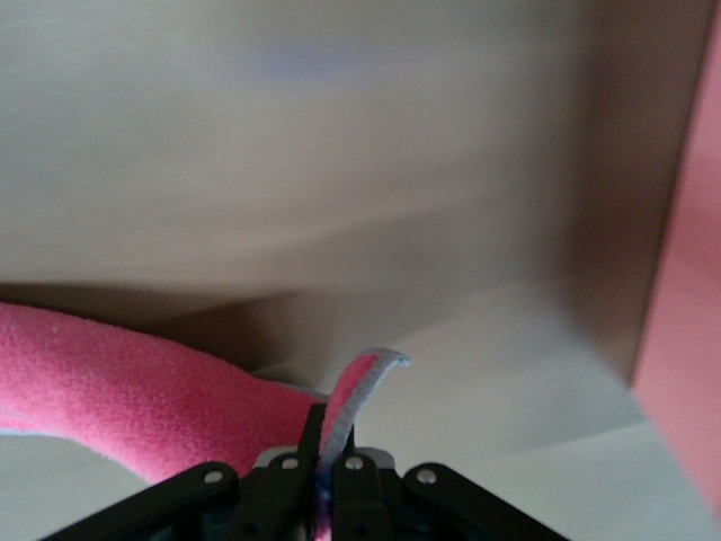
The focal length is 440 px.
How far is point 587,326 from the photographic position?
0.26 metres

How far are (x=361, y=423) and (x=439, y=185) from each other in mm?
166

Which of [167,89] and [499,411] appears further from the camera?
[499,411]

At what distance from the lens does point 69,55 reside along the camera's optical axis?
15.0 centimetres

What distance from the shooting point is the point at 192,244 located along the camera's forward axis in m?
0.20

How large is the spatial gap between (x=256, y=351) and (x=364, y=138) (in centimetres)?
12.8

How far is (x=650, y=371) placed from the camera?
275mm

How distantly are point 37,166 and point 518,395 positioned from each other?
290mm

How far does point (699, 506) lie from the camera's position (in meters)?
0.43

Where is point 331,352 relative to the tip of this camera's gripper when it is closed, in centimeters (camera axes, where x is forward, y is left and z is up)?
(8.1, 0.7, 1.5)

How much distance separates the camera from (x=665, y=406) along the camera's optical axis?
0.872ft

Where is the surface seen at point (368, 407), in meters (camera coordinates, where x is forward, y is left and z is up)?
(0.276, -0.004, -0.086)

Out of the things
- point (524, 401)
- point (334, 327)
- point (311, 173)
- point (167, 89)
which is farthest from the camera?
point (524, 401)

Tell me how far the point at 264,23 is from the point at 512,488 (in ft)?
1.23

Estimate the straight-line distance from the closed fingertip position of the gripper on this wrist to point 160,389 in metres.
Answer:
0.07

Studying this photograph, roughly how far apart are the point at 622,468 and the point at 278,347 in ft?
1.06

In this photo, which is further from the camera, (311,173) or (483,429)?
(483,429)

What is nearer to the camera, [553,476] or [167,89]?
[167,89]

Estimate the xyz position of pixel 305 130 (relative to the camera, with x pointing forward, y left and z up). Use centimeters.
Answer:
(17.5, 2.3, 5.7)

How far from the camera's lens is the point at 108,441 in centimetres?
17.0

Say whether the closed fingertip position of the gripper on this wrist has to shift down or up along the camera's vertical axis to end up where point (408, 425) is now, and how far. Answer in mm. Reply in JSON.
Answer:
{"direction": "down", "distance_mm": 43}

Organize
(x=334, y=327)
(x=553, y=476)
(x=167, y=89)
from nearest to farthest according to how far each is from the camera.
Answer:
(x=167, y=89) < (x=334, y=327) < (x=553, y=476)

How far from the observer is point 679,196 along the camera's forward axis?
21.5 centimetres

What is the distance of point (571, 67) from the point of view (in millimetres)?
176

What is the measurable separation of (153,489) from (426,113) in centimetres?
15.9

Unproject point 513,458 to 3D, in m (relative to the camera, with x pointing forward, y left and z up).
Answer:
(0.333, -0.115, -0.143)

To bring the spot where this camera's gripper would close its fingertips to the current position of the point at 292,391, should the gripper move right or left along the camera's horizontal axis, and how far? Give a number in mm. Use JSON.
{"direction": "left", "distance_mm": 19}
